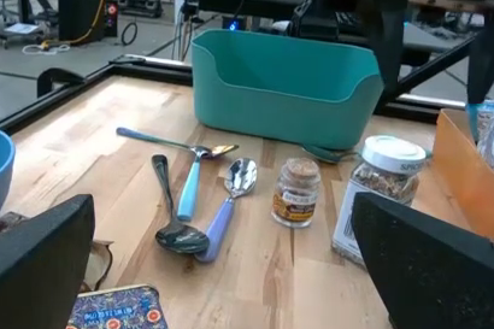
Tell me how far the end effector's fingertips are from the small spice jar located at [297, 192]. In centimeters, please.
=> About 26 centimeters.
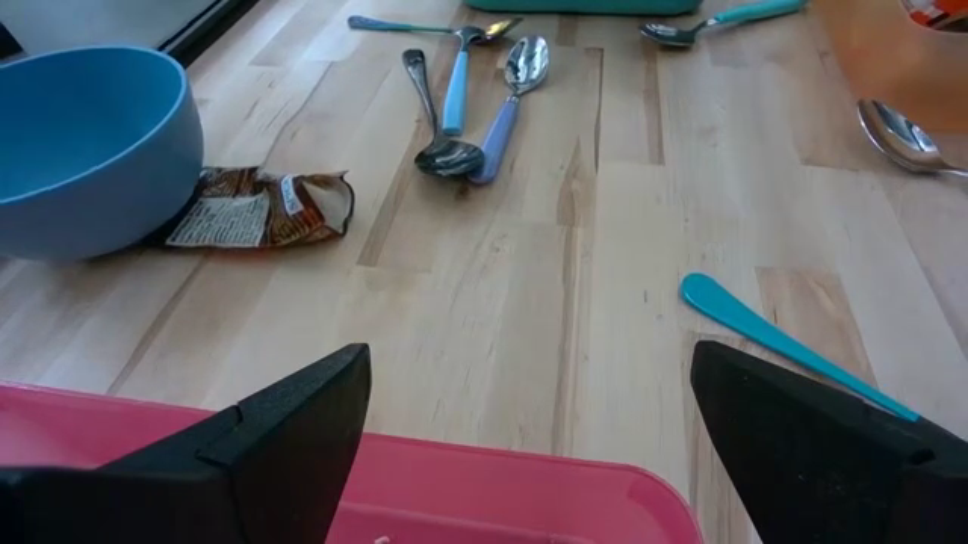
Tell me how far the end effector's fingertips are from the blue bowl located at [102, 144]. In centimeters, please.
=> About 36 centimeters.
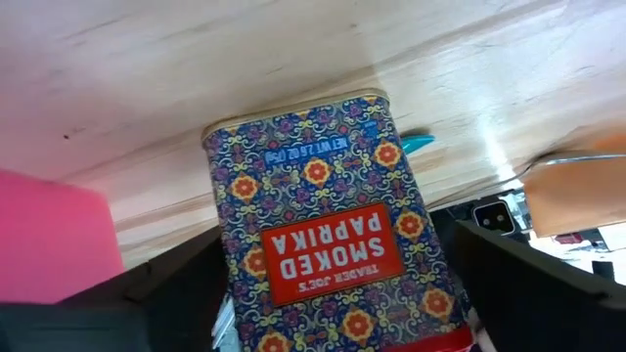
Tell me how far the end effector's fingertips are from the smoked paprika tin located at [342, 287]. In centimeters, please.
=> About 3 centimeters.
